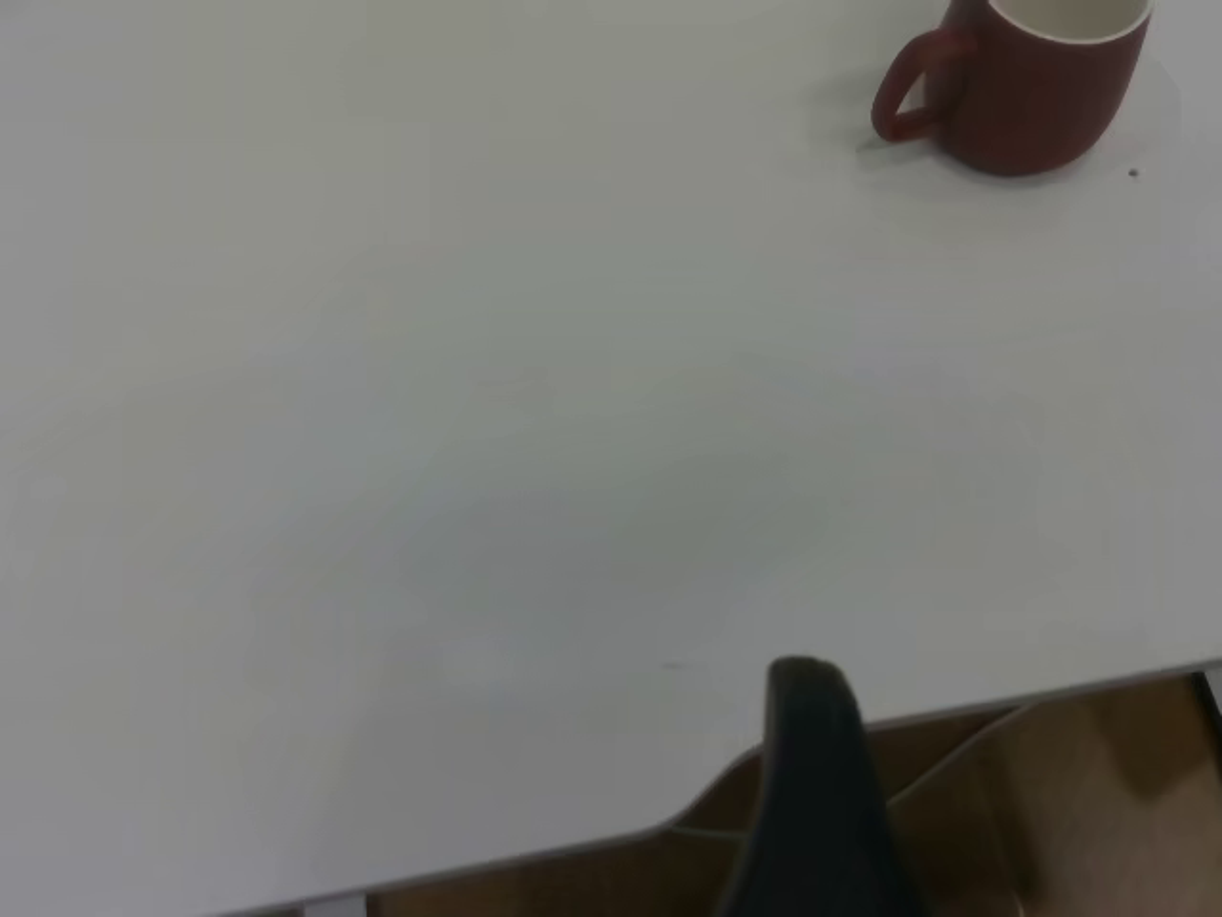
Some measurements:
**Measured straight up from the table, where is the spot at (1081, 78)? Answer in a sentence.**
Its height is 7.2 centimetres.

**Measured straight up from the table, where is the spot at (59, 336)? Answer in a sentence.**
Its height is 0.0 centimetres.

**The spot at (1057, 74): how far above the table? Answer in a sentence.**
Its height is 7.5 centimetres.

